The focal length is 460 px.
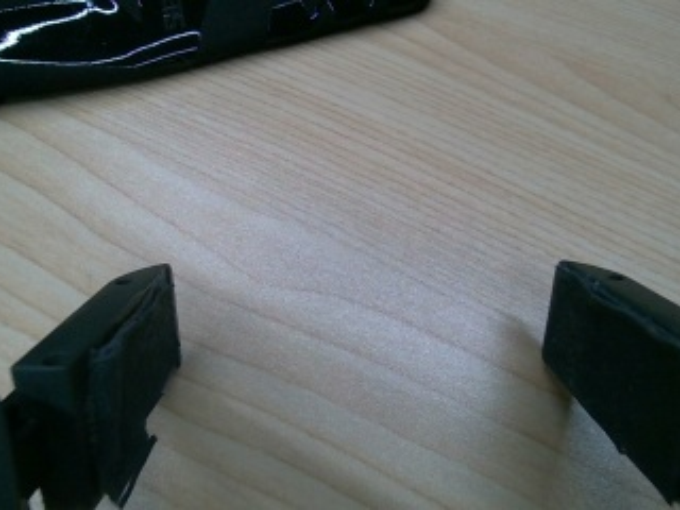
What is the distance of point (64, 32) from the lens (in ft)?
0.44

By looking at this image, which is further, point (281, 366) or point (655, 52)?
point (655, 52)

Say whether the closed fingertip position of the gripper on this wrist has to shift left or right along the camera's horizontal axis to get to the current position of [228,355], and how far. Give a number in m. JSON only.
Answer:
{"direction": "left", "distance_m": 0.029}

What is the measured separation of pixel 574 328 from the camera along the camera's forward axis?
0.08 m

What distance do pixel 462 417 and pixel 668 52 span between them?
14.1 centimetres

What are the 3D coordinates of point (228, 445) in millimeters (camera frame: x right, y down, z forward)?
(-23, 38, 92)

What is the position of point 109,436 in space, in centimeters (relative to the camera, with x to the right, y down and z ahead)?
(-3.0, 2.4, 6.0)

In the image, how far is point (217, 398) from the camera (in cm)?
9.7

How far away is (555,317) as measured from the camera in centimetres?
8.8

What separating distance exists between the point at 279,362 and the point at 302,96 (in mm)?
81

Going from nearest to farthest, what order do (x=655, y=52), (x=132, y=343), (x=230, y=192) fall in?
(x=132, y=343) → (x=230, y=192) → (x=655, y=52)

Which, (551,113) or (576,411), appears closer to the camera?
(576,411)

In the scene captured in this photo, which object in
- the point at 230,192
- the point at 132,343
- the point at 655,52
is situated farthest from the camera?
the point at 655,52

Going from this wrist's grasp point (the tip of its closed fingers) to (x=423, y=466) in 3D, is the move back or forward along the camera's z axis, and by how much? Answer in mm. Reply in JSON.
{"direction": "back", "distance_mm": 20}

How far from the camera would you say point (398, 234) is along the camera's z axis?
0.12 metres

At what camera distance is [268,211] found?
0.12 meters

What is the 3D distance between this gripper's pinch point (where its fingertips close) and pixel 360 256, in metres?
0.006

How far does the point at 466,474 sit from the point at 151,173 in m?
0.11

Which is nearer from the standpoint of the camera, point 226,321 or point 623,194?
point 226,321

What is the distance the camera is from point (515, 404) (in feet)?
0.33

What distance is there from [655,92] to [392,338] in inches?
4.61

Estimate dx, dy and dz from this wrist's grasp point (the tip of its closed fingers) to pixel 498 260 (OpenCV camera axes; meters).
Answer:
(0.034, -0.005, 0.003)

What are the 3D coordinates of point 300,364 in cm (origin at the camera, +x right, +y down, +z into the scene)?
(-0.9, 2.4, 10.1)

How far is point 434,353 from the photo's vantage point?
0.10 m

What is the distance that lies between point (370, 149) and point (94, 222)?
0.08 metres

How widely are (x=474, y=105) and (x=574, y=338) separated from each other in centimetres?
8.3

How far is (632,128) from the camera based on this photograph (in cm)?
13.8
